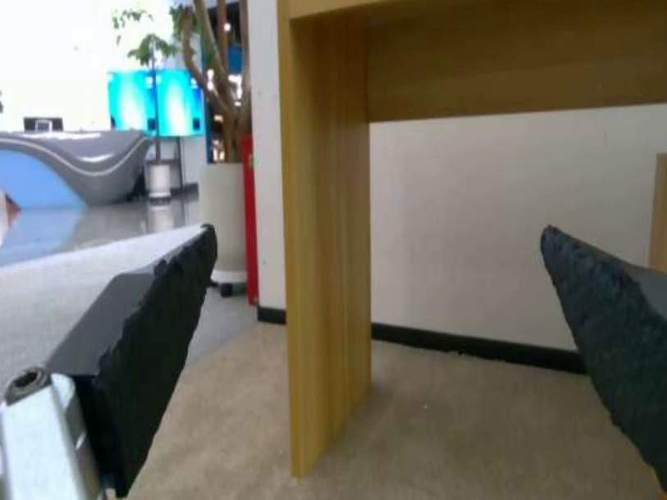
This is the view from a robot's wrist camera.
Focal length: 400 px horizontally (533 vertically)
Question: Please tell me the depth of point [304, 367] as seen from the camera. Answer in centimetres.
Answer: 78.0 centimetres

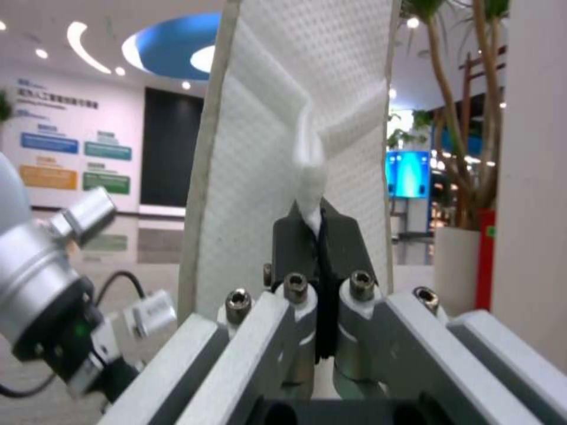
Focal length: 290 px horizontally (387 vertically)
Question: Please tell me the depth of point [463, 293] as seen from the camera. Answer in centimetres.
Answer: 153.8 centimetres

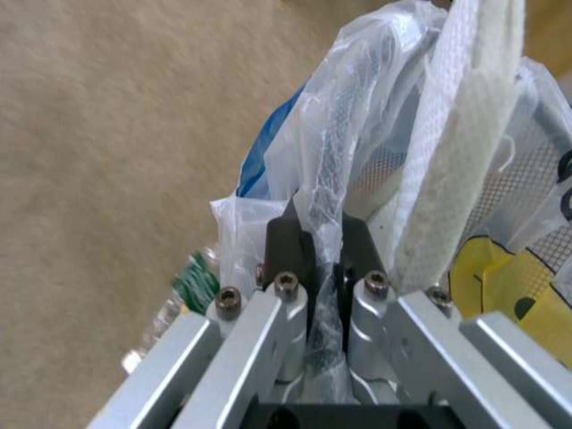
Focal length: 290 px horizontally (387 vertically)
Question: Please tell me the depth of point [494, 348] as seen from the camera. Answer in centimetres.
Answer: 7.4 centimetres

